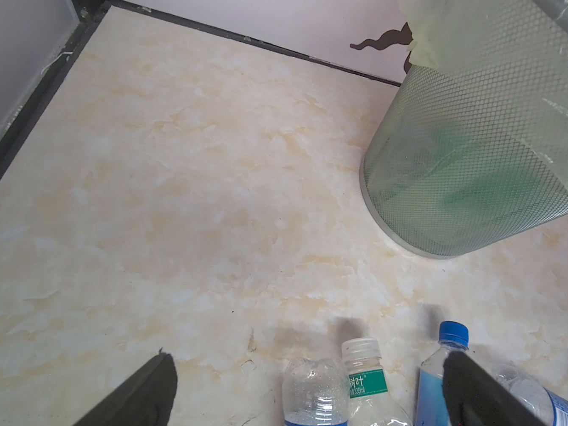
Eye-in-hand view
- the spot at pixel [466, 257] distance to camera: 41 cm
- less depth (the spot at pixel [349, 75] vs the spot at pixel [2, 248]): The spot at pixel [2, 248]
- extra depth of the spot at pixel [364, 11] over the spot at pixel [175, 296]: 17 cm
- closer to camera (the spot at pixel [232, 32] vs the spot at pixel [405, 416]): The spot at pixel [405, 416]
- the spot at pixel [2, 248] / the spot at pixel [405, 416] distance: 42 cm
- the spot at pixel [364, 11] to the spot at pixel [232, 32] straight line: 24 cm
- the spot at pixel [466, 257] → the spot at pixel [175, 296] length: 40 cm
